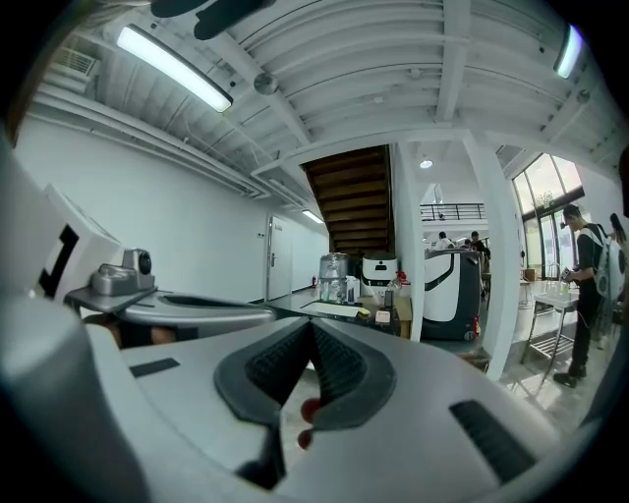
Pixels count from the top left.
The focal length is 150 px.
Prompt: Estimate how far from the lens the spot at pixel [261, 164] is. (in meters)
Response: ~2.38 m

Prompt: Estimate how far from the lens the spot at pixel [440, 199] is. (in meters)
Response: ~5.58 m

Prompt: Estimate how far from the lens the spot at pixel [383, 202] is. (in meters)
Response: ~2.39 m

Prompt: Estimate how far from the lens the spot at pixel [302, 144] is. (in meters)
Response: ~1.82 m

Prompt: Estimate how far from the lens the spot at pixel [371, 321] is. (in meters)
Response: ~0.85 m

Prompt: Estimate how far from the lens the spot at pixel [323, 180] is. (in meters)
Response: ~2.39 m

